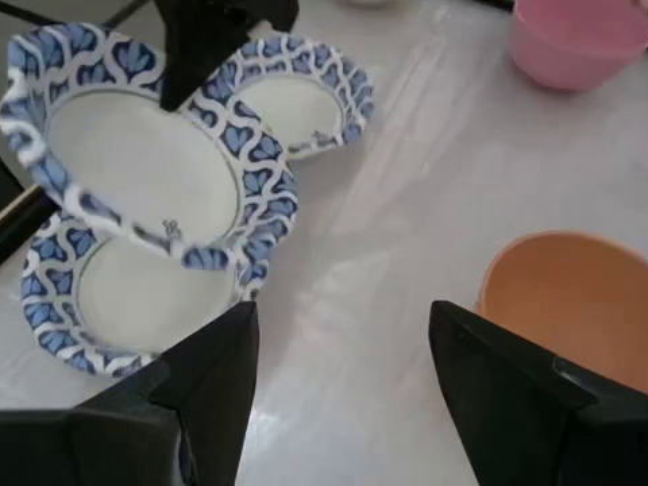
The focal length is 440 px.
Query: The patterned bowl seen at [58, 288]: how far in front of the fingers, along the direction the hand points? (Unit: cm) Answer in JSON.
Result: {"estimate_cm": 22.3}
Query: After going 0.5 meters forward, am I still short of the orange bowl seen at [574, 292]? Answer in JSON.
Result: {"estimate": false}
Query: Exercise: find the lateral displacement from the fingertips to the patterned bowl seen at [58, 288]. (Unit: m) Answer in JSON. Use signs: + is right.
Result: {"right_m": -0.209}
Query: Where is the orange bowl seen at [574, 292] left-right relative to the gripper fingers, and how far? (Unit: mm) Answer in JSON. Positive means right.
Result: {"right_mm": 212}
